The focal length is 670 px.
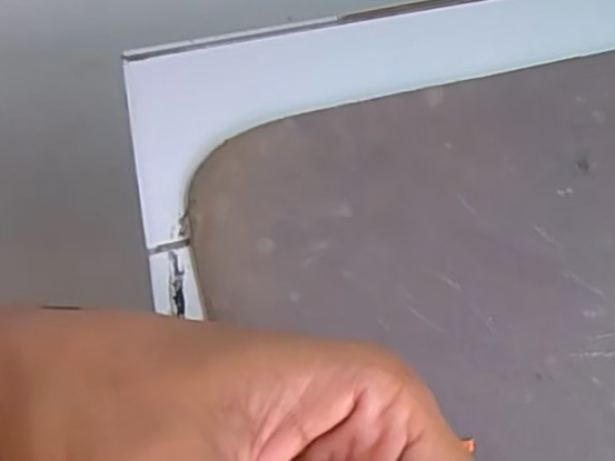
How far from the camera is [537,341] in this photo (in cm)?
20.7

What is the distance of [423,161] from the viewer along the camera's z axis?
250 millimetres

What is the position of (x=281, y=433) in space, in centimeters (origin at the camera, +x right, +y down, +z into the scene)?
(-0.4, 4.1, 14.1)

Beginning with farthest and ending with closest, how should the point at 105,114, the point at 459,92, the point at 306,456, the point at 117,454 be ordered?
1. the point at 105,114
2. the point at 459,92
3. the point at 306,456
4. the point at 117,454

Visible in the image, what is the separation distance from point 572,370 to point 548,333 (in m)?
0.013

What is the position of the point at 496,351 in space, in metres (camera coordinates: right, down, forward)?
(0.059, 0.038, 0.207)

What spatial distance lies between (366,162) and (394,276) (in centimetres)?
4.9

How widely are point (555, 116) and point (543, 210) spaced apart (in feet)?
0.154

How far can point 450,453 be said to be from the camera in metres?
0.137

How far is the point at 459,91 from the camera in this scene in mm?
267

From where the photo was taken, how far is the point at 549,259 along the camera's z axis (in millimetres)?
224

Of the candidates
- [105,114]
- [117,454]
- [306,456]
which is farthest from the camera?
[105,114]

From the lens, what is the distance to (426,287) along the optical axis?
22.2 cm

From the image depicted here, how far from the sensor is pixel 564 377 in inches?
7.91

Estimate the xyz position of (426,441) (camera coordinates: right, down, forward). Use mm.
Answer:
(25, 43, 138)

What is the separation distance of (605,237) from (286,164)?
4.68 inches

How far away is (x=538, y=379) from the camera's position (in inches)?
7.92

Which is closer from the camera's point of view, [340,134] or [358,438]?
[358,438]

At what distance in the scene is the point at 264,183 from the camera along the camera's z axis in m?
0.249

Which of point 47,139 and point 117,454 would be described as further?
point 47,139

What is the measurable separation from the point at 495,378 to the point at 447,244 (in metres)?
0.049

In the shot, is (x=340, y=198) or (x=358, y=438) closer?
(x=358, y=438)
